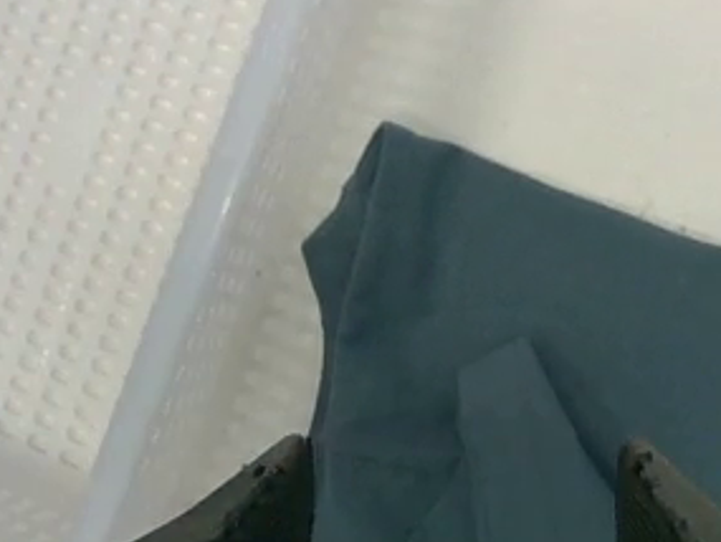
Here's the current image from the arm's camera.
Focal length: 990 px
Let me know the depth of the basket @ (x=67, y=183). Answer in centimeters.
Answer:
The depth is 41.9 cm.
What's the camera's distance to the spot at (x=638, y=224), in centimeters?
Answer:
Depth: 33.4 cm.
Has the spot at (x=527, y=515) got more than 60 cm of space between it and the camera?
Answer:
No.
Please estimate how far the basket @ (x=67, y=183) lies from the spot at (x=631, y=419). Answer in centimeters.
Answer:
They're about 24.3 cm apart.
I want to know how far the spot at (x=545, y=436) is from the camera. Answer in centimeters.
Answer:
31.1 cm or so.
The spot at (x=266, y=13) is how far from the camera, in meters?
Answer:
Estimated at 0.288 m.
